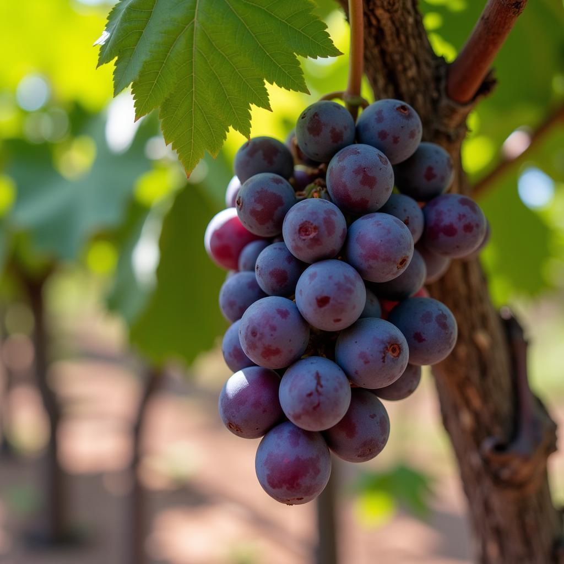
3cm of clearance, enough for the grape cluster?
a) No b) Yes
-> a) No
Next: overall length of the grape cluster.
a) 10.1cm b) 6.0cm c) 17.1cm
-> a) 10.1cm
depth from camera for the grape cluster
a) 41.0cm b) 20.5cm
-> b) 20.5cm
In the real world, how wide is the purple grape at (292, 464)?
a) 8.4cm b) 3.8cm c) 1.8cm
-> c) 1.8cm
